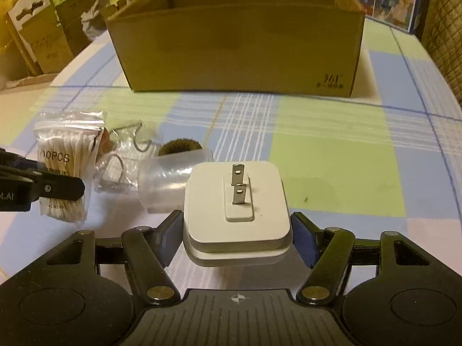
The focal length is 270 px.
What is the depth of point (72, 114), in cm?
18.4
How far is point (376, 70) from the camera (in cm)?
38.0
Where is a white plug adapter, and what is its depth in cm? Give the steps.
Position in the image: (235, 208)
Edges: (184, 215), (288, 212)
Span in pixels = √((288 − 184)² + (215 − 212)²) = 104 px
True span ≈ 5.0 cm
Depth = focal length × true span ÷ span in pixels = 270 × 5.0 ÷ 104 = 13.0 cm
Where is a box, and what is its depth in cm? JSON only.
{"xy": [274, 31], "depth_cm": 28.1}
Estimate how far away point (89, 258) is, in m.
0.067
